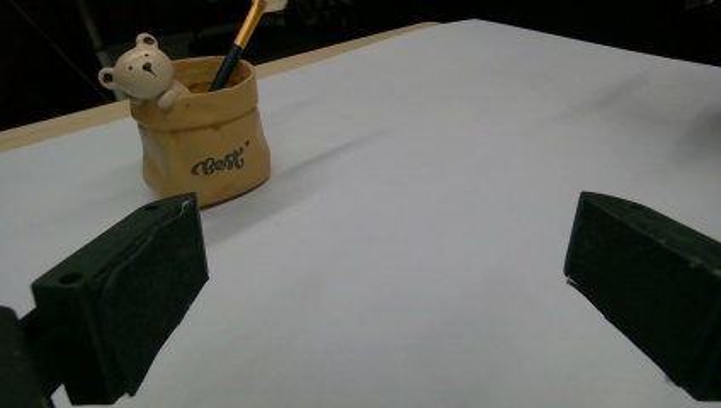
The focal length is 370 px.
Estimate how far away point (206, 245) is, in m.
0.215
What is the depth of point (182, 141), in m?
0.212
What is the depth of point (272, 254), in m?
0.209
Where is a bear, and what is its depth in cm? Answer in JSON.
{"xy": [141, 75], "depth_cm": 18.2}
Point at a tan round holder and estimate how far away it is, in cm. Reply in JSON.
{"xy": [206, 152], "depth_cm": 22.0}
